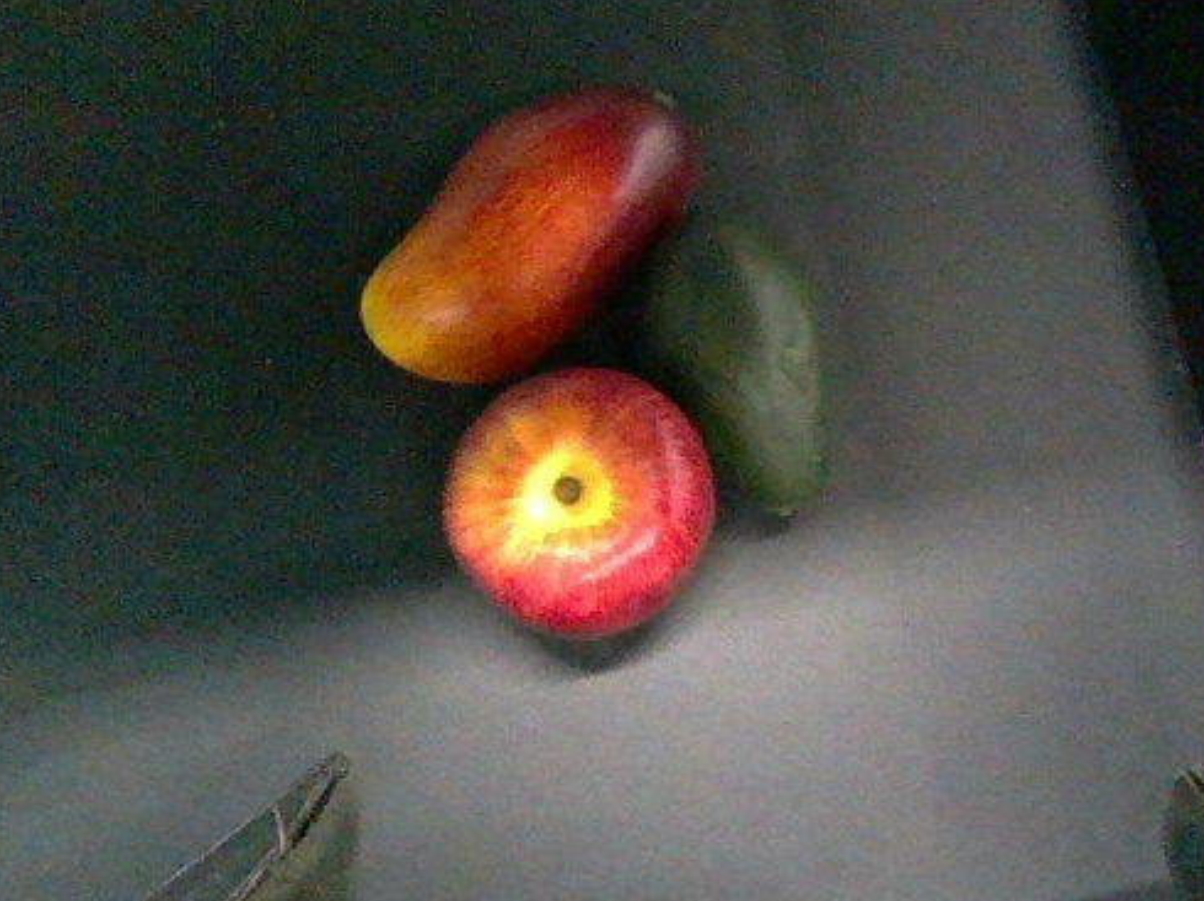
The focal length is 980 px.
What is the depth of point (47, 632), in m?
0.31
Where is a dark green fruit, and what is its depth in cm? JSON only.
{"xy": [735, 357], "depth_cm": 27.8}
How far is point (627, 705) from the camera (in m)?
0.31
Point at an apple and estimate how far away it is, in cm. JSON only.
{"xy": [578, 499], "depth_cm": 25.4}
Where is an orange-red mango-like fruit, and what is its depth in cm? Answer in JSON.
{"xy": [529, 232], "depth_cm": 27.8}
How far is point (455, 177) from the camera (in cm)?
29.5
